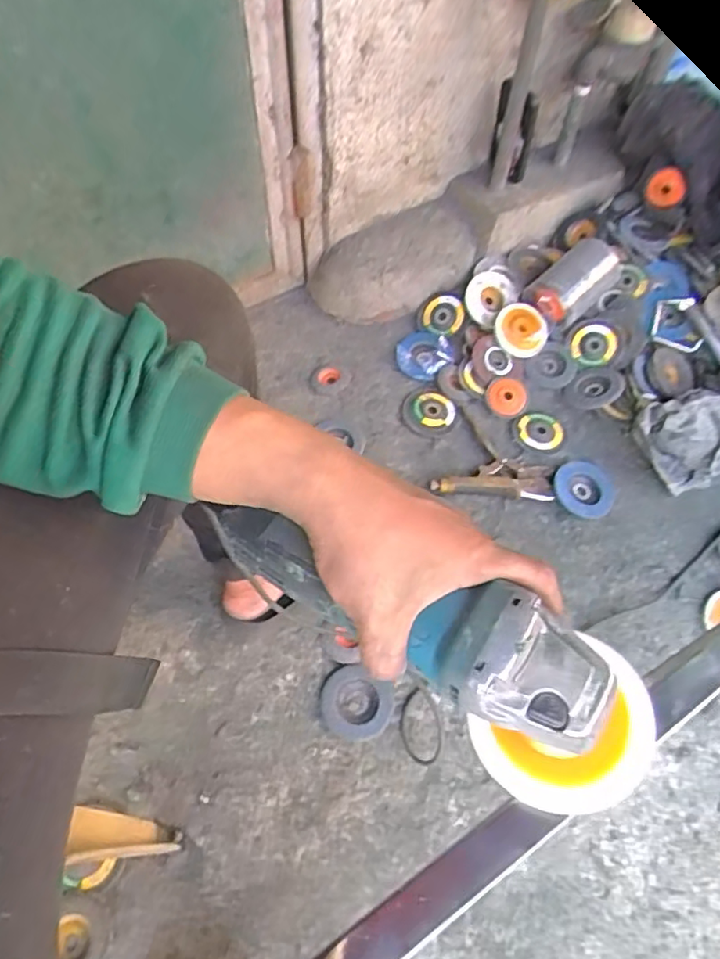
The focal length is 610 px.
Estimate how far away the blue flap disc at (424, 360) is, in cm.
107.0
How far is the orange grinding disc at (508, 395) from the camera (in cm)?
103.4
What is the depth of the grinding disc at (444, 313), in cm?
110.7
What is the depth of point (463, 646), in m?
0.300
